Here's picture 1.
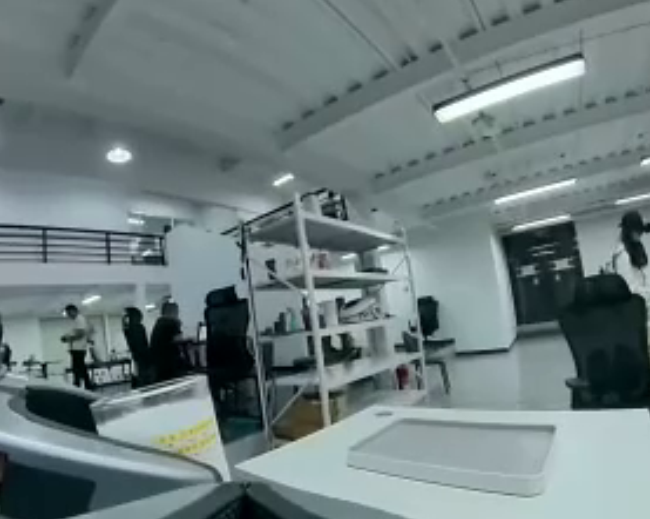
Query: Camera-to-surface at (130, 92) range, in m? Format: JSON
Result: {"answer_m": 1.68}
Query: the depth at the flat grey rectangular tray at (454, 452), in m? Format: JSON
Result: {"answer_m": 0.48}
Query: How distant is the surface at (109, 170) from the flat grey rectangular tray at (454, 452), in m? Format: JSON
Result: {"answer_m": 6.36}
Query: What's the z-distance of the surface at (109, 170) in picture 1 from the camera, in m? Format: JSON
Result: {"answer_m": 5.27}
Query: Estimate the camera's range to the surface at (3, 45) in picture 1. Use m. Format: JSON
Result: {"answer_m": 1.11}
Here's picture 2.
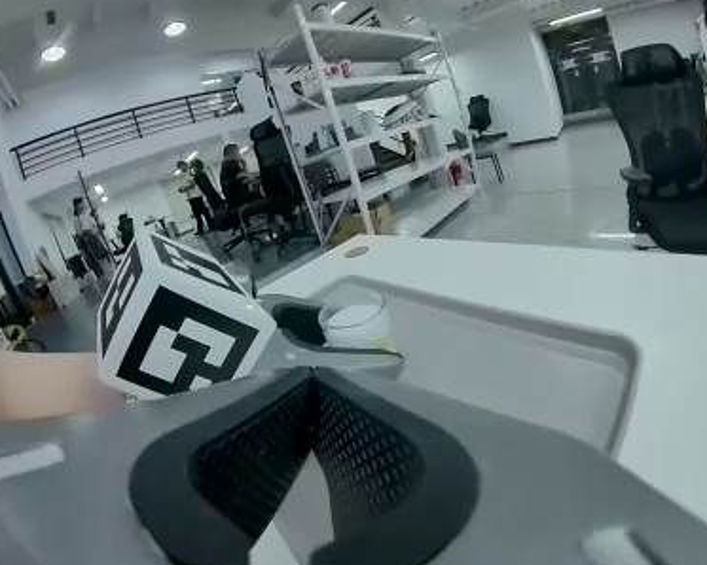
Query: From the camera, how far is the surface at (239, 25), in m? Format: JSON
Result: {"answer_m": 4.02}
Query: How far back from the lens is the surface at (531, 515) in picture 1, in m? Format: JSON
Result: {"answer_m": 0.31}
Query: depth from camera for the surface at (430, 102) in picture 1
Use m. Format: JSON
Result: {"answer_m": 2.54}
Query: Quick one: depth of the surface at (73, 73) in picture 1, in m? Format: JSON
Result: {"answer_m": 1.28}
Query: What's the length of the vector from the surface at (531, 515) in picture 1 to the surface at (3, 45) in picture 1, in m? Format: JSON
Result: {"answer_m": 2.20}
